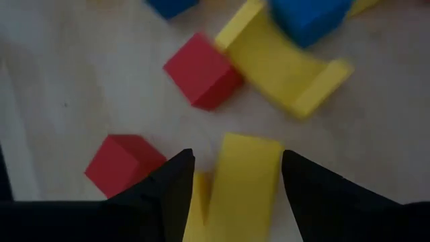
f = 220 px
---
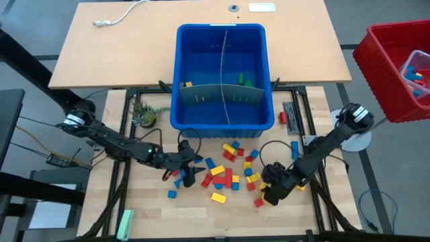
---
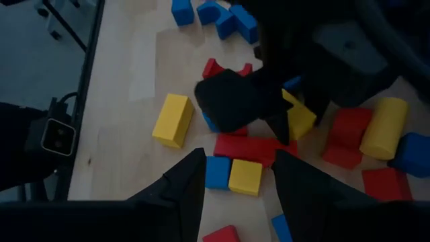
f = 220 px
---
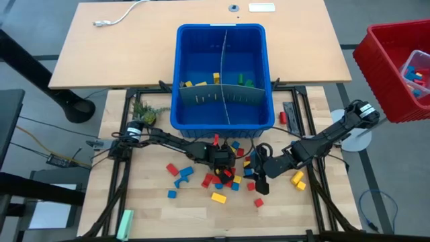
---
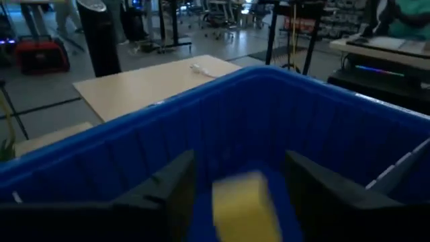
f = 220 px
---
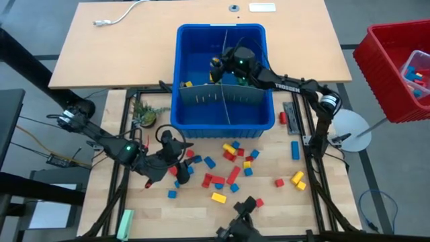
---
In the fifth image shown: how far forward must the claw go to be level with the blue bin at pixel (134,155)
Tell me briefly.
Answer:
Looks like 0.140 m.
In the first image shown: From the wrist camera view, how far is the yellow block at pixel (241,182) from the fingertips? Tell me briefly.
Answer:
Something like 0.013 m.
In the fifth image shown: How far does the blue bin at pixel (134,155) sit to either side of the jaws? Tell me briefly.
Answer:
Estimate: 0.111 m to the left.
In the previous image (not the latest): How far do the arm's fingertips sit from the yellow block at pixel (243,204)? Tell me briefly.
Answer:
The yellow block at pixel (243,204) is 0.026 m away.
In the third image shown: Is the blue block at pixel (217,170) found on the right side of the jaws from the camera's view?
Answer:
no
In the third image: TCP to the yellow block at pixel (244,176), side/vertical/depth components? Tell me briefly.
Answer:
I'd say 0.017 m to the right, 0.073 m down and 0.089 m forward.
